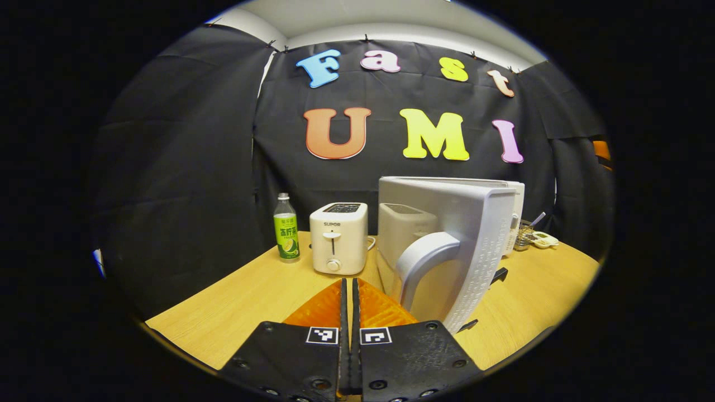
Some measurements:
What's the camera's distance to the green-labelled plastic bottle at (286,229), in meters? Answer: It's 0.402m away.
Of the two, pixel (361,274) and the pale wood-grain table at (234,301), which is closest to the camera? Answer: The closer one is the pale wood-grain table at (234,301).
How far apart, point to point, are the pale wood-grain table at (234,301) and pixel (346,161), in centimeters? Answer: Close to 67.1cm.
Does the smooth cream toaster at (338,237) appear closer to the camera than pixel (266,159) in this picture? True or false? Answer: true
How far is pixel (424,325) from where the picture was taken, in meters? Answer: Around 0.064m.
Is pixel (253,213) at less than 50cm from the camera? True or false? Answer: false
